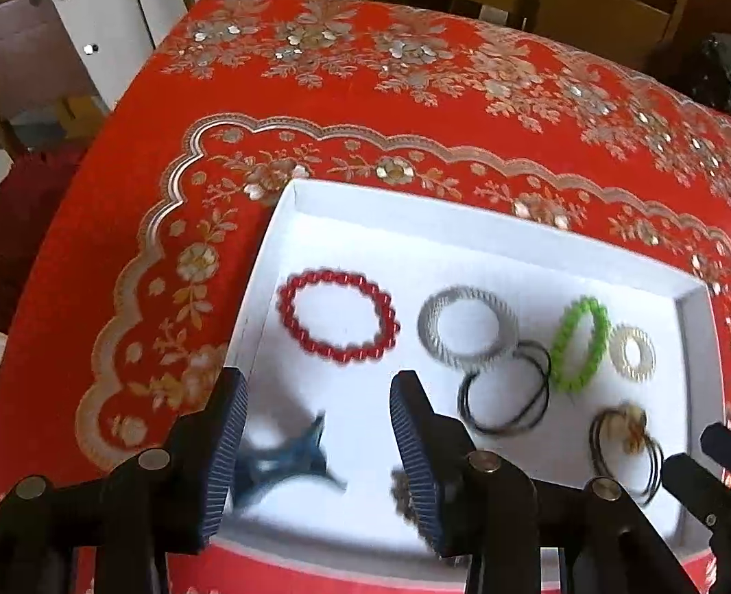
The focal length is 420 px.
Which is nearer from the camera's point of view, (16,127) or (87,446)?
(87,446)

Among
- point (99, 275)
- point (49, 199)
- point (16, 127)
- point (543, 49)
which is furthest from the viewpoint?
point (16, 127)

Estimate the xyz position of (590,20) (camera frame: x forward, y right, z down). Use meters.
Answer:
(0.648, 0.489, -0.558)

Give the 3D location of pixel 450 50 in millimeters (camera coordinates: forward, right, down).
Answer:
(387, 97, -258)

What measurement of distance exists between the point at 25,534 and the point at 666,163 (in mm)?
550

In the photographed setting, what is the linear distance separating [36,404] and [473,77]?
0.458m

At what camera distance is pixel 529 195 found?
0.312 meters

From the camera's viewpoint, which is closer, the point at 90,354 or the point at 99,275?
the point at 90,354

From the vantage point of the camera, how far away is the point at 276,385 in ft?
0.745

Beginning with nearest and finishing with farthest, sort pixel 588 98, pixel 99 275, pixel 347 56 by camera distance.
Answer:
pixel 99 275 < pixel 347 56 < pixel 588 98

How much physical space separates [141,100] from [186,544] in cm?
37.4

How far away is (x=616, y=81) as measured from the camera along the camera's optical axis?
424 mm

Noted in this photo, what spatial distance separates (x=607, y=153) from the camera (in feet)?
1.158

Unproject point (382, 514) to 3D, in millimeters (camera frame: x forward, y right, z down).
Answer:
(204, 12, 116)

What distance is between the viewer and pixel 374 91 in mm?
340

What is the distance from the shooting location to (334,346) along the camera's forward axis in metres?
0.238

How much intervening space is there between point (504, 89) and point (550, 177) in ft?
0.374

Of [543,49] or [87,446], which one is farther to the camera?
[543,49]

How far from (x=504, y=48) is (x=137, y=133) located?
0.400 m

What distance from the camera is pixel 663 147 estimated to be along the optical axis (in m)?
0.382

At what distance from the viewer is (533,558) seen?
0.055 m

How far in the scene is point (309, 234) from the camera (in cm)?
26.9

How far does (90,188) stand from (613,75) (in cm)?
60.4
